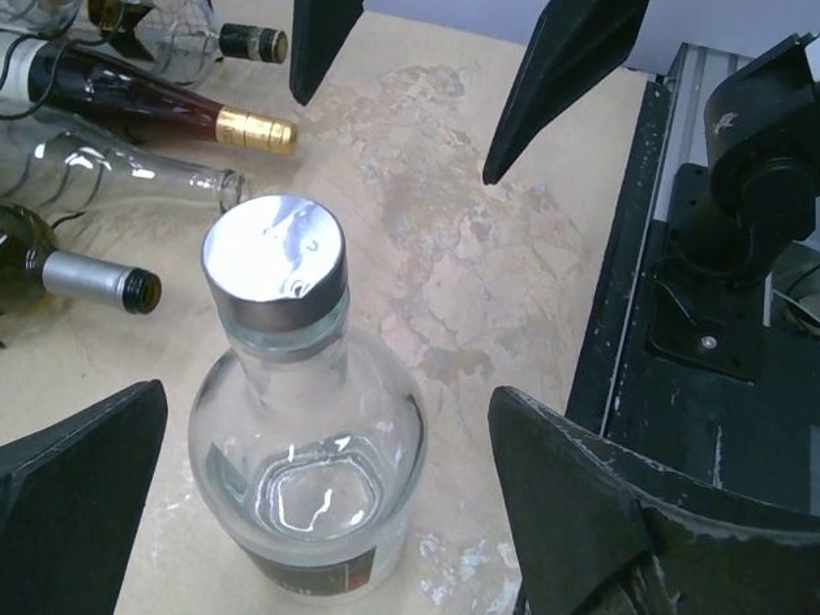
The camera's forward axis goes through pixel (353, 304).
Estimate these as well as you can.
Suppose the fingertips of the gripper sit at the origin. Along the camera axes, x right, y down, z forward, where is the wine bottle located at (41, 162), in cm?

-21.9, -12.8, 25.6

